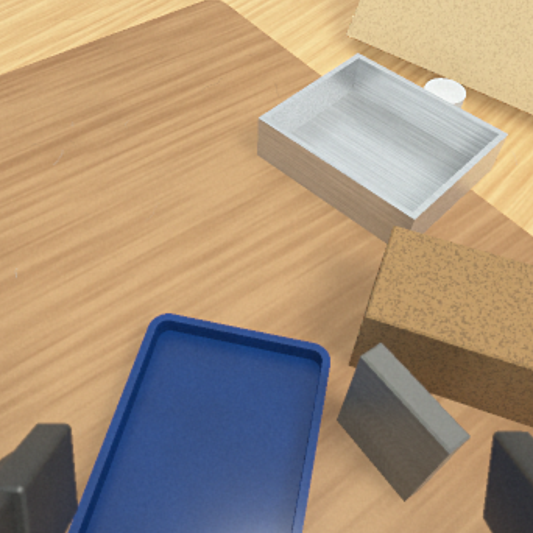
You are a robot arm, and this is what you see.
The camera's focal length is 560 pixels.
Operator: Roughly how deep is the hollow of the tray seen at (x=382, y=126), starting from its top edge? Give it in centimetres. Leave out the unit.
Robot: 2.0
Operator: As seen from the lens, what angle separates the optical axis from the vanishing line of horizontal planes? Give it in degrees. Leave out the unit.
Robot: 53
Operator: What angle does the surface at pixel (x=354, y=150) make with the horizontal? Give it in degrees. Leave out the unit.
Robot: 0
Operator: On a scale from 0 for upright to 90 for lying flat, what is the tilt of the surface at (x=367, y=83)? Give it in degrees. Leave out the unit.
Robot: 0
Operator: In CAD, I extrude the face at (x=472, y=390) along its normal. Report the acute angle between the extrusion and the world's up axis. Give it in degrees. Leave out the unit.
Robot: 90
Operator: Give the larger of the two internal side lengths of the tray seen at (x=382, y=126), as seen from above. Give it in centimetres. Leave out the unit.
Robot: 8.6
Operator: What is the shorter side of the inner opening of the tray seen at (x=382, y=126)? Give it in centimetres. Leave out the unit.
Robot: 7.2
